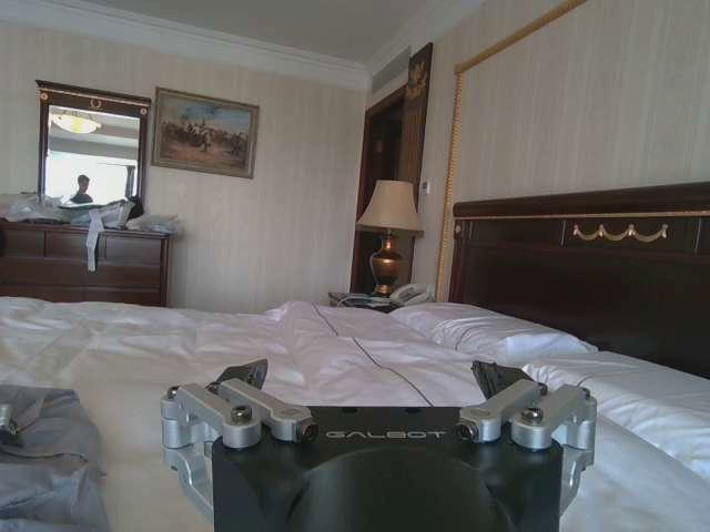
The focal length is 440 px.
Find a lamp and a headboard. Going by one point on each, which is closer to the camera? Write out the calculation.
Lamp: pixel (391, 211), depth ≈ 262.1 cm
Headboard: pixel (607, 266), depth ≈ 147.5 cm
Comparison: 147.5 < 262.1
Closer: headboard
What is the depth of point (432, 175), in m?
2.773
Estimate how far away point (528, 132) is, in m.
1.954
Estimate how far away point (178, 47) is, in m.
3.460
